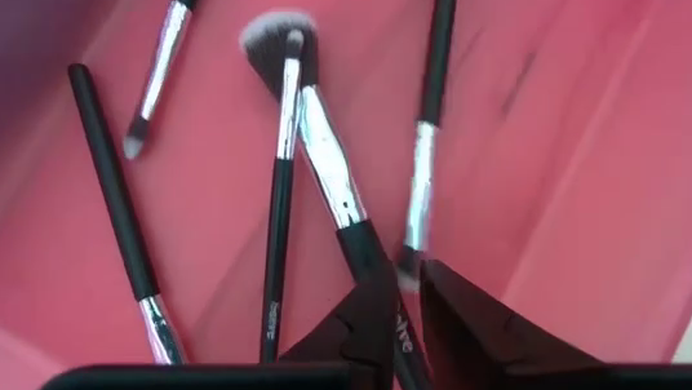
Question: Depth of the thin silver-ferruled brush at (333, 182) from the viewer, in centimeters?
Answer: 13.8 cm.

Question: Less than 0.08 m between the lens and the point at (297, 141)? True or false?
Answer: False.

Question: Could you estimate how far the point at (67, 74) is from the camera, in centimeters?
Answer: 15.4 cm.

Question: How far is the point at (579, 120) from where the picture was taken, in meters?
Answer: 0.143 m.

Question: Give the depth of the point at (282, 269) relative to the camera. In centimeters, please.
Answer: 13.9 cm.

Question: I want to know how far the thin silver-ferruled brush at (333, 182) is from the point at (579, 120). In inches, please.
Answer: 3.5 in.

